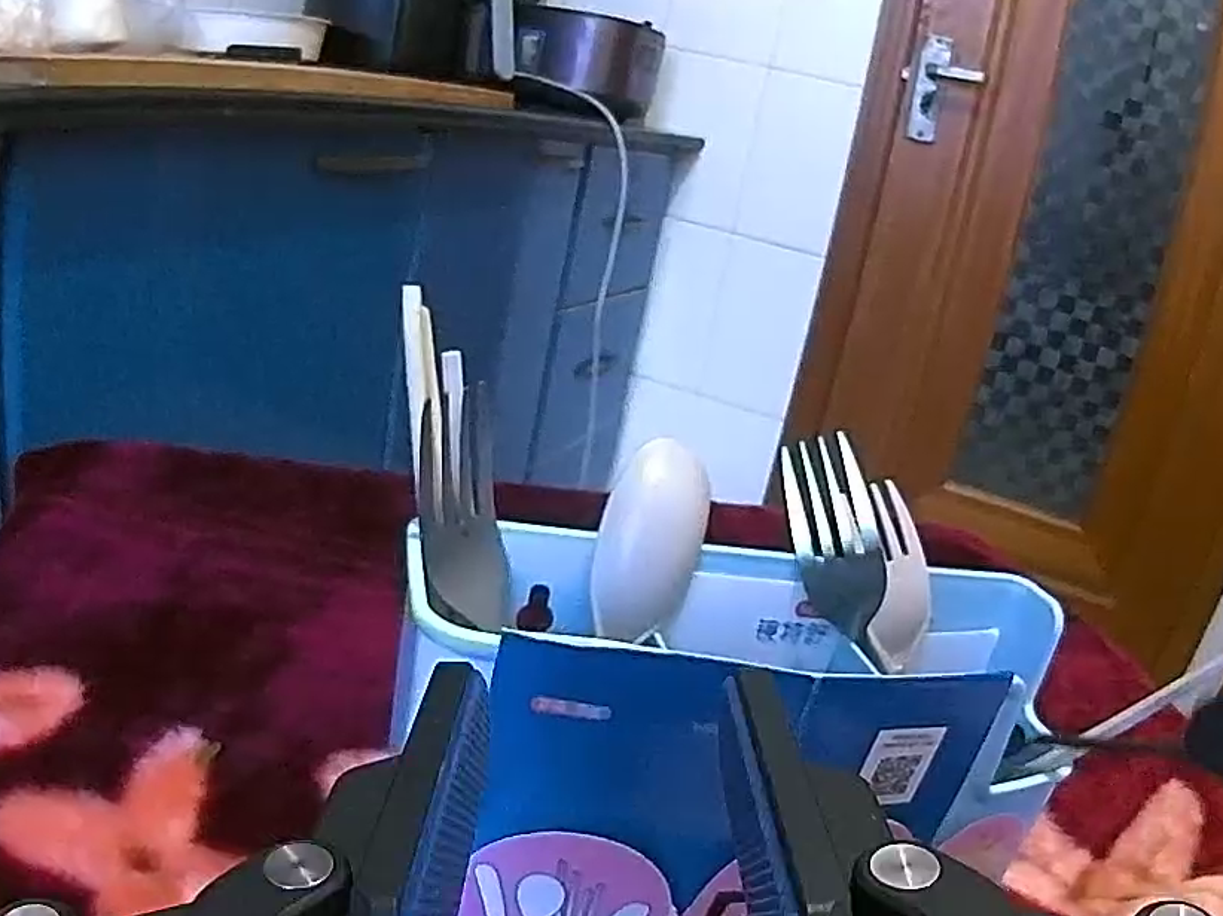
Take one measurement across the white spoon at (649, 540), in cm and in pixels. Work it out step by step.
Real span ≈ 2.8 cm
Endpoints: (598, 528), (702, 554)
Span in the image = √((702 − 598)² + (554 − 528)²) = 107 px
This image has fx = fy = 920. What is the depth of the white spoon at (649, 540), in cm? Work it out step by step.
Depth = focal length × real span / span in the image = 920 × 2.8 / 107 = 24.1 cm
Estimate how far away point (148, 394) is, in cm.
60.8
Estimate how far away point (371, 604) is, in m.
0.378
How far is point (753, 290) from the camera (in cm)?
155.8
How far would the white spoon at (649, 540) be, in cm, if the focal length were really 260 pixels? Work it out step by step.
Depth = focal length × real span / span in the image = 260 × 2.8 / 107 = 6.8 cm
